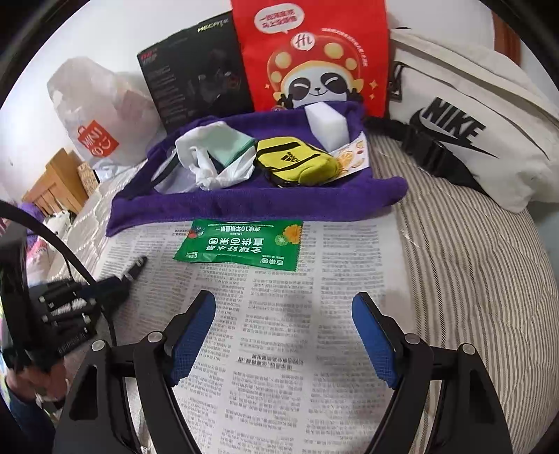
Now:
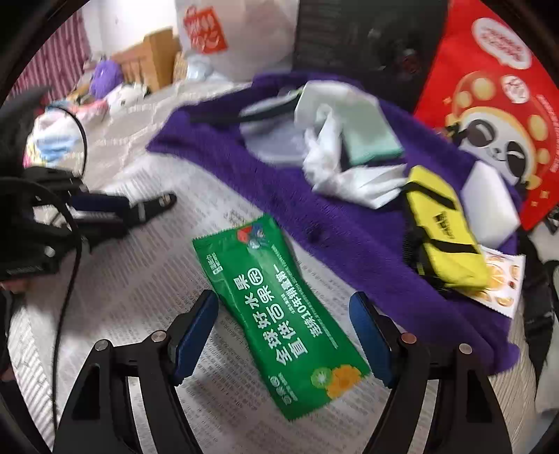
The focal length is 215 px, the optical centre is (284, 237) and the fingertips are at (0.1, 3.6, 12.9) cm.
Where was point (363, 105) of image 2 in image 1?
[213, 130]
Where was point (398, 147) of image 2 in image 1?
[250, 138]
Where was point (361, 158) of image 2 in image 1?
[229, 159]
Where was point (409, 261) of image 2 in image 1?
[274, 185]
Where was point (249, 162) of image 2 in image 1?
[170, 198]
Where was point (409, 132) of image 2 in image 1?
[257, 123]
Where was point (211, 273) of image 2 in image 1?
[193, 259]
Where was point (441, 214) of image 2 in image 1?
[286, 154]
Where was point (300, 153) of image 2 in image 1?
[195, 180]
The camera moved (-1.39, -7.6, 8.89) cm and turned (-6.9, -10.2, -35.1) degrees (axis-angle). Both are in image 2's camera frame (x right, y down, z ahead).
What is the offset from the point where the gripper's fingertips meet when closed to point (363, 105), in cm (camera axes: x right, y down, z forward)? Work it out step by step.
Match in image 1: (213, 130)
Lens distortion: too large to triangulate
Estimated depth: about 15.5 cm
Right of the camera: about 7.0 cm
Down from the camera: about -11.7 cm
From the fingertips = (right, down, depth) - fingertips = (7.0, -11.7, 15.5) - (0.1, 3.6, 12.9) = (6.9, -15.3, 2.6) cm
Between the fingers? no
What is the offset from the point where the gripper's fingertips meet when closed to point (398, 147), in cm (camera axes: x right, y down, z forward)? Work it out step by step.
Match in image 1: (250, 138)
Lens distortion: too large to triangulate
Estimated depth: about 18.1 cm
Right of the camera: about 11.5 cm
Down from the camera: about -9.1 cm
From the fingertips = (right, down, depth) - fingertips = (11.5, -9.1, 18.1) - (0.1, 3.6, 12.9) = (11.4, -12.7, 5.2) cm
Between the fingers? no
